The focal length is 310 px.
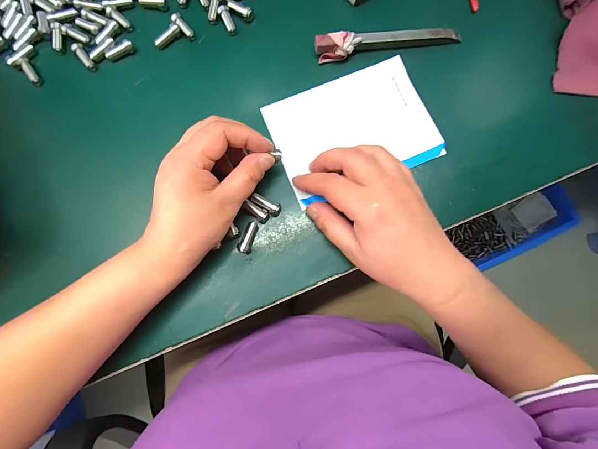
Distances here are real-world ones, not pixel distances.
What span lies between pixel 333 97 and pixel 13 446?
0.353 m

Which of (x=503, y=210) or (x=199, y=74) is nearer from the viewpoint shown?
(x=199, y=74)

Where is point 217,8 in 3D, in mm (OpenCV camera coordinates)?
(-79, -209, 301)

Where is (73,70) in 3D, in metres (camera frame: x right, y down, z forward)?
(-0.216, -0.147, 0.299)

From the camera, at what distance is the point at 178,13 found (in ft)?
0.985

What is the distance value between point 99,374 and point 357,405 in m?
0.198

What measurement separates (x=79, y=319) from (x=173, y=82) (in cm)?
22.5

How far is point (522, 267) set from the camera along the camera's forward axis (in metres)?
1.713

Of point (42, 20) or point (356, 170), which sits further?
point (42, 20)

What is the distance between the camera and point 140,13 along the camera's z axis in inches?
12.13

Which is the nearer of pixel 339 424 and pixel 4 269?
pixel 339 424

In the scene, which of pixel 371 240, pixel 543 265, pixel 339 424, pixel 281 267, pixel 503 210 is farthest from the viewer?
pixel 543 265

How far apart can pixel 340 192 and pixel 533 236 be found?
1016 mm

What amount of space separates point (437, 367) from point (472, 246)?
0.914 meters

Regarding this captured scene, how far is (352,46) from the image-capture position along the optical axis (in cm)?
28.7

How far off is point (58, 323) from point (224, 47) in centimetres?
27.3

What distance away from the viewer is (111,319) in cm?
21.4

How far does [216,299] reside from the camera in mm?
264

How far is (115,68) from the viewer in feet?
0.985

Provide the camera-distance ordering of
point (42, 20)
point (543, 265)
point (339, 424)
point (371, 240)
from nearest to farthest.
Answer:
1. point (339, 424)
2. point (371, 240)
3. point (42, 20)
4. point (543, 265)

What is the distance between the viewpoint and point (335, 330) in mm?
364

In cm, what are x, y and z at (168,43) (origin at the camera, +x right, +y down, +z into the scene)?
(-12.5, -17.4, 30.0)

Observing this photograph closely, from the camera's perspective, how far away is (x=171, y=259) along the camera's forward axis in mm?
221
